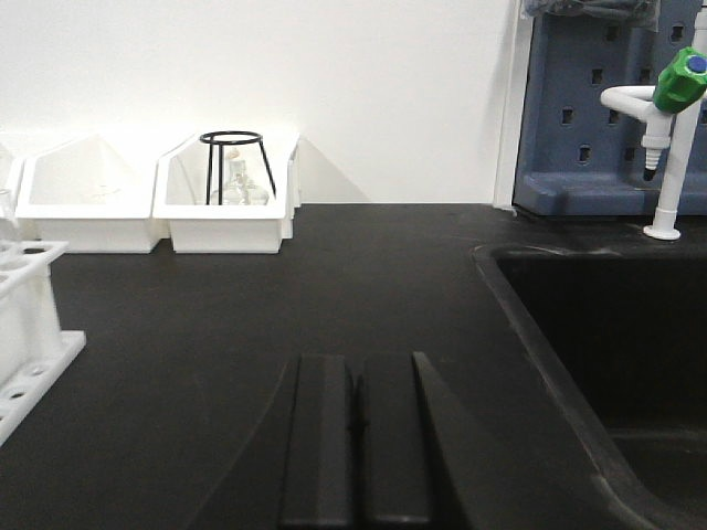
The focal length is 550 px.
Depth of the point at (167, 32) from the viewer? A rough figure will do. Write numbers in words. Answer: eighty centimetres
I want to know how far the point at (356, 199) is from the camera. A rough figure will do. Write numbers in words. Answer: eighty-nine centimetres
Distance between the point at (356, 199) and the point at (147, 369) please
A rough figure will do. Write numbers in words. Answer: fifty-one centimetres
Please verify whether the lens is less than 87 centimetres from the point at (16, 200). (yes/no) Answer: yes
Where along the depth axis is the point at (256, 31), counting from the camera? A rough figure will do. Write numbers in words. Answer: eighty centimetres
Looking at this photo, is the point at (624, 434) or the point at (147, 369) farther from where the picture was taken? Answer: the point at (624, 434)
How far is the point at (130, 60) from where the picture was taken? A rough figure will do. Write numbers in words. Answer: eighty-one centimetres
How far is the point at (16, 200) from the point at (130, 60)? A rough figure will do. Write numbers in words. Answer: twenty-eight centimetres
